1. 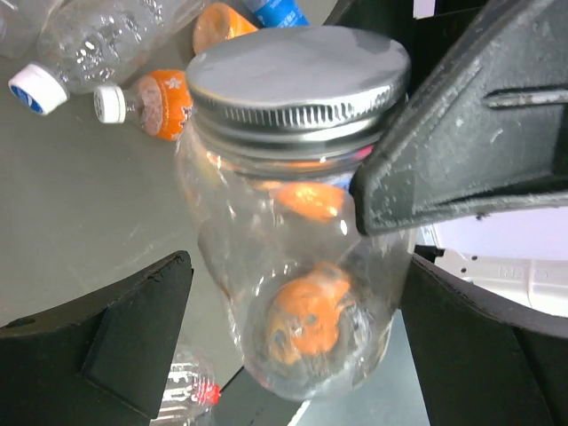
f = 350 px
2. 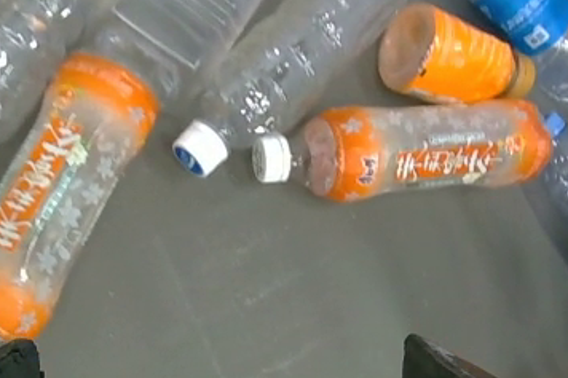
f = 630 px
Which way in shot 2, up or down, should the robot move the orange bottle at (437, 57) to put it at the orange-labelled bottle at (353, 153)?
down
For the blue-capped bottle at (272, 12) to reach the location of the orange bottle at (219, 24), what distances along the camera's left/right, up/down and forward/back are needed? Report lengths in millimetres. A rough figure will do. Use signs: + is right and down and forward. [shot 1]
[-52, +41, -51]
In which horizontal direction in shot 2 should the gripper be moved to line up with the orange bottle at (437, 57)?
right
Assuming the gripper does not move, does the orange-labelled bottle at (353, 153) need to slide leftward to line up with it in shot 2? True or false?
true
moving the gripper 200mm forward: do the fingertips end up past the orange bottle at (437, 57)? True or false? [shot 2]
false
